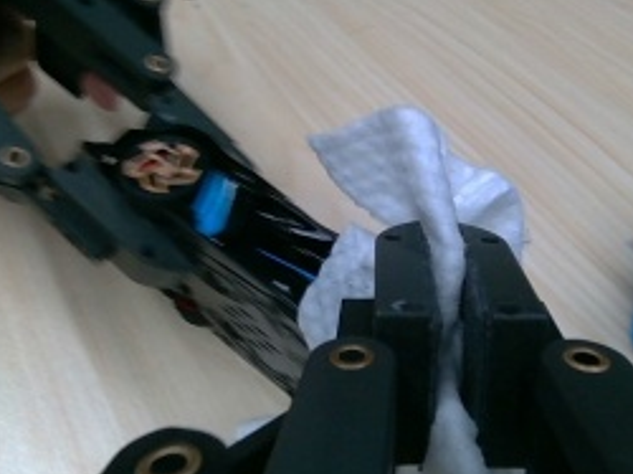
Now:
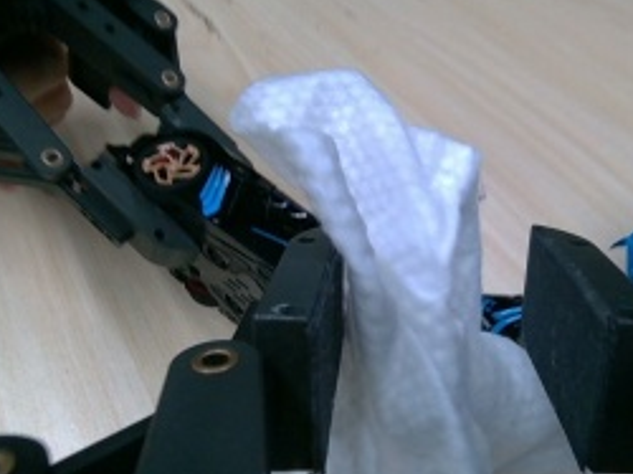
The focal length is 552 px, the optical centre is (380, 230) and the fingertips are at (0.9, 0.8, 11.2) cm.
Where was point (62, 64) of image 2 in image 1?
[25, 43]
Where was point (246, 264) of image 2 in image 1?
[250, 292]
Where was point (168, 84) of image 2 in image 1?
[155, 71]
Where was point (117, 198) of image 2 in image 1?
[96, 208]
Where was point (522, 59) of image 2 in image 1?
[525, 40]
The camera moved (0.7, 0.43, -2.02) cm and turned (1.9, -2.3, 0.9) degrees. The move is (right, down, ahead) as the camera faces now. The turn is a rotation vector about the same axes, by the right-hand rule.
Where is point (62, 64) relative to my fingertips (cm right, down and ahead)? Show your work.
In image 1: (25, 43)
Lens distortion: small
Without the rotation = (25, 43) rotated by (-1.9, 2.3, -0.9) degrees = (56, 73)
Parallax in y = 73 - 64 = 9 px, too small to triangulate
Depth ≈ 20.6 cm
Right of the camera ≈ -12.0 cm
Down from the camera ≈ -6.3 cm
From the fingertips = (right, down, depth) - fingertips = (-12.0, -6.3, 20.6) - (0.9, 0.8, 11.2) = (-12.9, -7.1, 9.4) cm
Would the fingertips close on that exact spot? no
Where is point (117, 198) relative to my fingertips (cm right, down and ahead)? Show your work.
In image 1: (96, 208)
Lens distortion: too large to triangulate
Depth ≈ 16.0 cm
Right of the camera = (x - centre x) × depth / focal length = (117 - 380) × 16.0 / 552 = -7.6 cm
Down from the camera = (y - centre y) × depth / focal length = (198 - 230) × 16.0 / 552 = -0.9 cm
From the fingertips = (right, down, depth) - fingertips = (-7.6, -0.9, 16.0) - (0.9, 0.8, 11.2) = (-8.5, -1.7, 4.8) cm
Would the fingertips close on that exact spot? no
